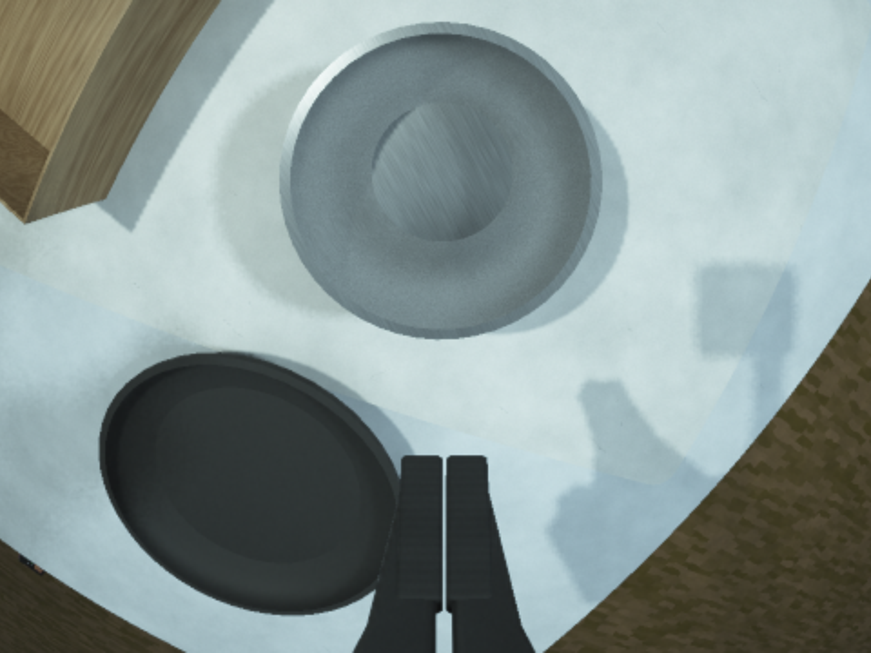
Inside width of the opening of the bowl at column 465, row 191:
11.4 centimetres
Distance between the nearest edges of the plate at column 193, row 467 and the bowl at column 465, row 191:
6.5 centimetres
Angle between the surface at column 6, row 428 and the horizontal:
0 degrees
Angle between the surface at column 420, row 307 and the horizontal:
78 degrees
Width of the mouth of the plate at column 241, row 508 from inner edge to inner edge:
19.0 centimetres
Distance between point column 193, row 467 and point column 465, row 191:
23.9 centimetres
